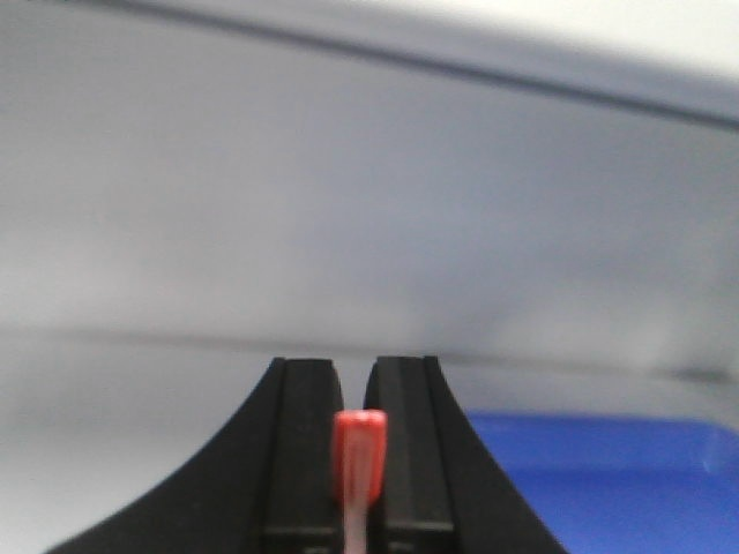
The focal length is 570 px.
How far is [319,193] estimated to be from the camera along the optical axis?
48.2 cm

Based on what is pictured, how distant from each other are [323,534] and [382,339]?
1.575 feet

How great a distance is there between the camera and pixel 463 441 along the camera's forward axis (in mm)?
87

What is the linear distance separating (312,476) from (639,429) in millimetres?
434

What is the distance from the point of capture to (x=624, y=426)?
435 mm

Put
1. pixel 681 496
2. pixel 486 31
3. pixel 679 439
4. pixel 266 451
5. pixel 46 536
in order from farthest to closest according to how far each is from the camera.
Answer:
1. pixel 679 439
2. pixel 681 496
3. pixel 46 536
4. pixel 486 31
5. pixel 266 451

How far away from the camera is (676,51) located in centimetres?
27.8

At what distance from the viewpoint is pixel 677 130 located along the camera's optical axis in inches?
20.97

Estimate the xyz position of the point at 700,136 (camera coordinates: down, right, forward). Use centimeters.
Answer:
(-10.7, 32.2, 54.0)

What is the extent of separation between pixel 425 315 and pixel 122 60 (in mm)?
335

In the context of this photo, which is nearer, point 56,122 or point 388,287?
point 56,122

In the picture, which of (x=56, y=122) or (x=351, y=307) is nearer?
(x=56, y=122)

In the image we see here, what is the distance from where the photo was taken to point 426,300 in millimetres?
541

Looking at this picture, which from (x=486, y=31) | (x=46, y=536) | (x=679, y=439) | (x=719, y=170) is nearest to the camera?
(x=486, y=31)

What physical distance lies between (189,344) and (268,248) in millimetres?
110

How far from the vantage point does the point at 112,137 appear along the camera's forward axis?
0.432 meters

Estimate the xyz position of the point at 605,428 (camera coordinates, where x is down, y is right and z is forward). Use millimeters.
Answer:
(133, 186, 429)

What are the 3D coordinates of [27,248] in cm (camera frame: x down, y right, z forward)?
(-0.2, -25.6, 44.6)

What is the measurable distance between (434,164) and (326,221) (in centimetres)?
10.6

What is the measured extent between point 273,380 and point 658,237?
1.846ft

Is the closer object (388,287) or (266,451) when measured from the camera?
(266,451)

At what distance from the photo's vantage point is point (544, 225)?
1.766 feet

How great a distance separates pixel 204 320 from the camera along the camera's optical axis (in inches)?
19.68
